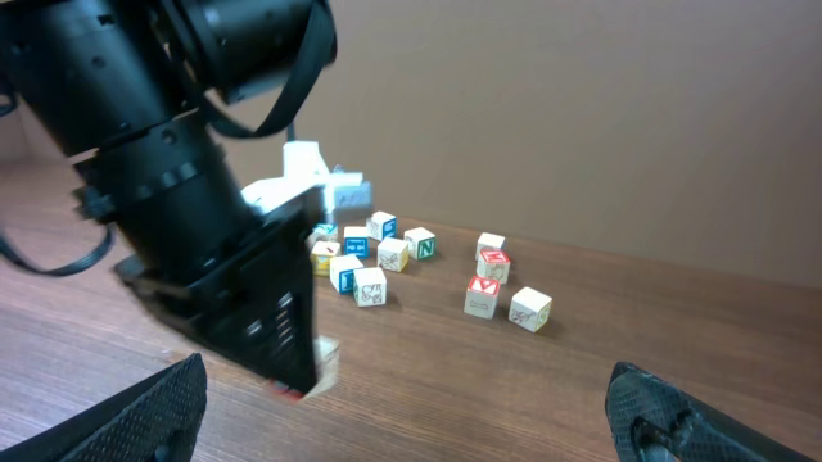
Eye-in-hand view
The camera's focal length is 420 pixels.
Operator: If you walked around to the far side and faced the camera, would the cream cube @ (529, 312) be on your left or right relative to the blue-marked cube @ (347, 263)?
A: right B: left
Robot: B
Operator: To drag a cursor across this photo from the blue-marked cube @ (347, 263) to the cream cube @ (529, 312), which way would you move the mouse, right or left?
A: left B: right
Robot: B
